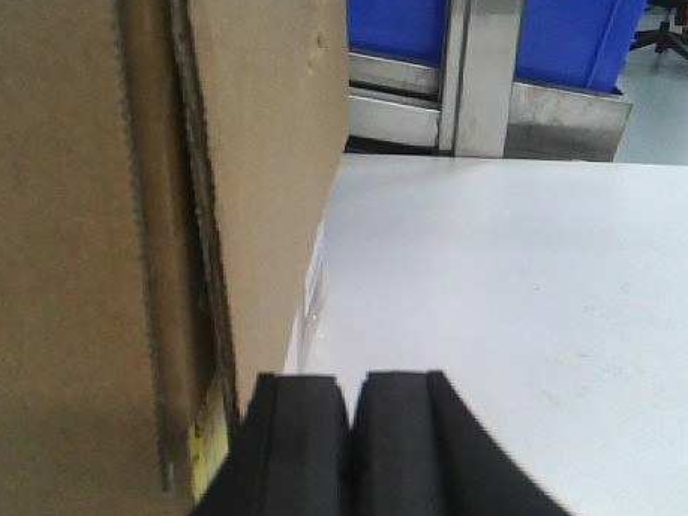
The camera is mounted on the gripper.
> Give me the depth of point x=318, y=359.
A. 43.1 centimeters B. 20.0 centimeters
A. 43.1 centimeters
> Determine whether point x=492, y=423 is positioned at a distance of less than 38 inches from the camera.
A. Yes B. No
A. Yes
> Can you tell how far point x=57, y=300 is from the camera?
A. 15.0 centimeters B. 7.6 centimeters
A. 15.0 centimeters
